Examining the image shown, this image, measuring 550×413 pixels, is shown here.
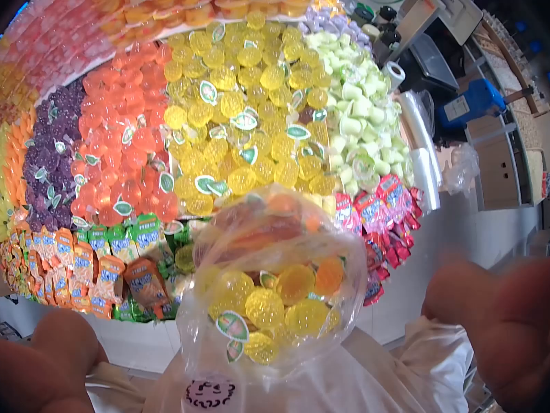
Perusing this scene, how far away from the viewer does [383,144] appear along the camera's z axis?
0.42m

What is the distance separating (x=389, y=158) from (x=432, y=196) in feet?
0.97

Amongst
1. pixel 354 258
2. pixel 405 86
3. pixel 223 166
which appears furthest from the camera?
pixel 405 86

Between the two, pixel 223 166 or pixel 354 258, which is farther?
pixel 223 166

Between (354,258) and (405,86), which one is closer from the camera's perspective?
(354,258)

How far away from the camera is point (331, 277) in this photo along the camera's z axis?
243mm

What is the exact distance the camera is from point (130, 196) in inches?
13.66

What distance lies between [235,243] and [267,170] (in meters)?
0.15

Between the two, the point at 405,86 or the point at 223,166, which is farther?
the point at 405,86

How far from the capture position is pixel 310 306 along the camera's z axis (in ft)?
0.73

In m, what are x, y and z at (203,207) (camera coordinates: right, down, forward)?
(-0.129, 0.002, 0.365)

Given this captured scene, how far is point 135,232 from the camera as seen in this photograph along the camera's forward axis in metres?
0.35

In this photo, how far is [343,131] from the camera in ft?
1.29

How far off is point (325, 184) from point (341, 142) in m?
0.11

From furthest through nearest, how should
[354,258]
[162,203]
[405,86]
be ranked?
1. [405,86]
2. [162,203]
3. [354,258]

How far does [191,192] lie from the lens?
360 millimetres

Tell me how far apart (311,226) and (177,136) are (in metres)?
0.30

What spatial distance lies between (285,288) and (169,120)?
1.109ft

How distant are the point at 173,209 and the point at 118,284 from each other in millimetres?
206

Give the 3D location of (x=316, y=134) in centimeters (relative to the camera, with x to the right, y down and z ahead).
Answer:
(8.2, -14.1, 39.4)

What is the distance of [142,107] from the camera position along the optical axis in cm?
35.1

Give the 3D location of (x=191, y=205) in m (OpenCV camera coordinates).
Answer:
(-0.152, -0.003, 0.365)

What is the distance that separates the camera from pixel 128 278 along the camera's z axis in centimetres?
33.2
